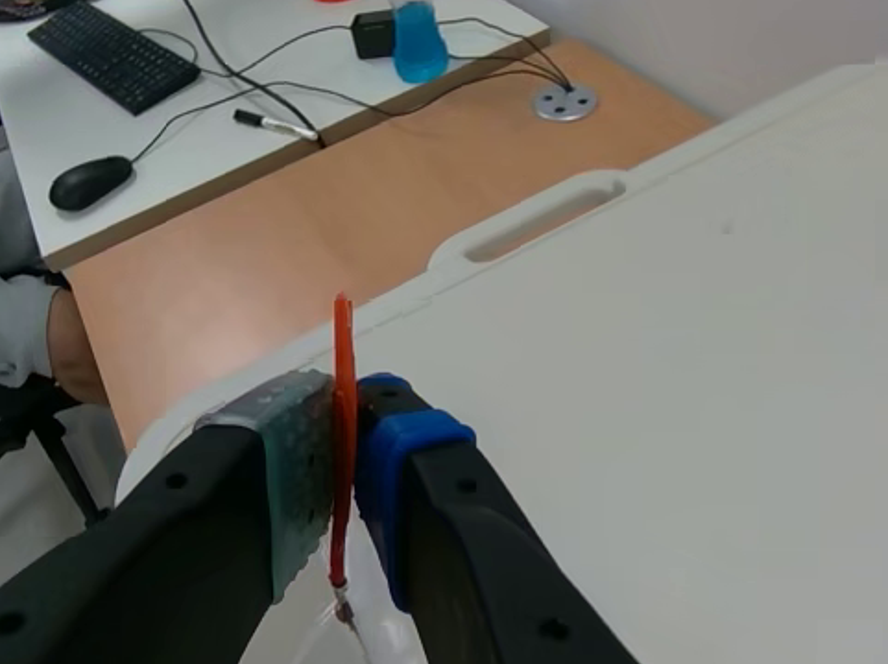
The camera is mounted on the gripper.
object width the blue solution @ (421, 48): 6.0 centimetres.
the blue solution @ (421, 48) z-depth: 89.4 centimetres.
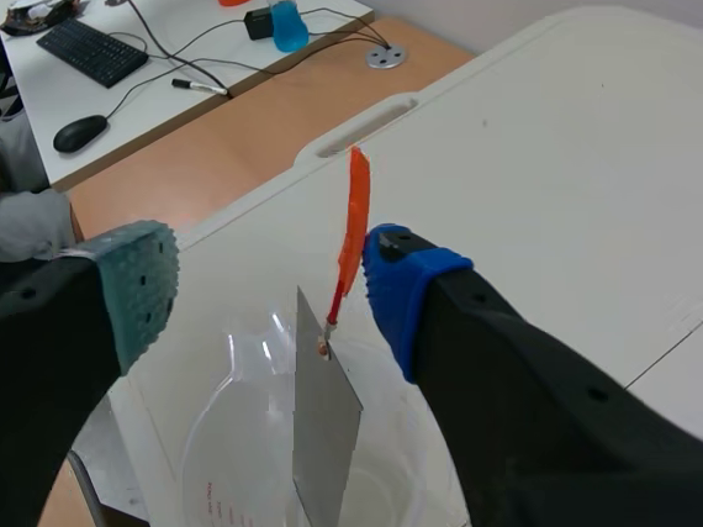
the blue solution @ (290, 32) z-depth: 92.1 centimetres.
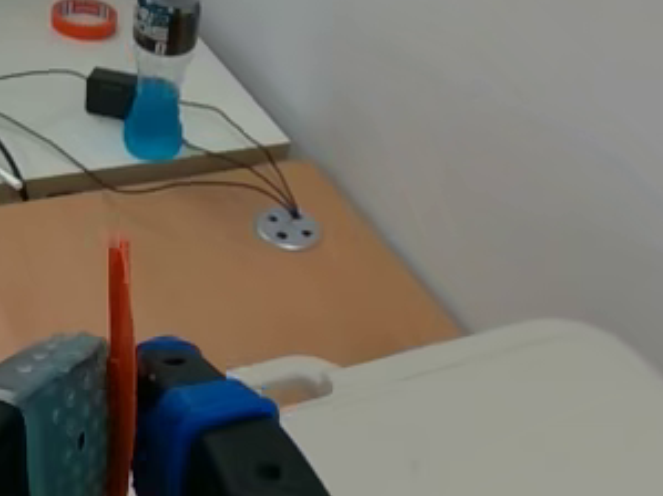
the blue solution @ (154, 122) z-depth: 99.8 centimetres.
